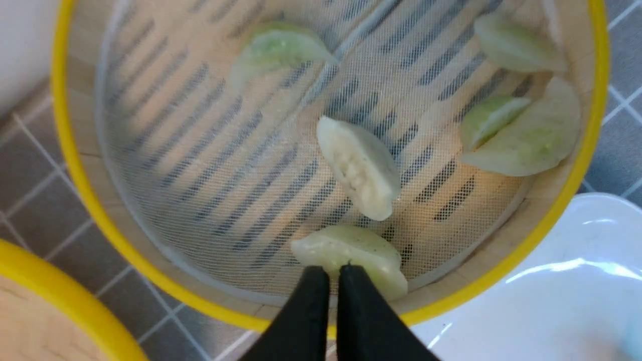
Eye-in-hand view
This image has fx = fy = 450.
| farther one between the spot at 618,257 and the basket near 75,165 | the spot at 618,257 |
| farther from lens, the spot at 296,327 or the spot at 433,201 | the spot at 433,201 |
| lens-to-spot at 262,177 distance | 247 millimetres |
| the spot at 344,272 observed depth | 109 millimetres |
| the spot at 403,247 distance from viewpoint | 240 millimetres |
| depth of the spot at 357,303 | 93 millimetres |
| Euclidean the spot at 403,247–the basket near 75,165 | 165 millimetres |
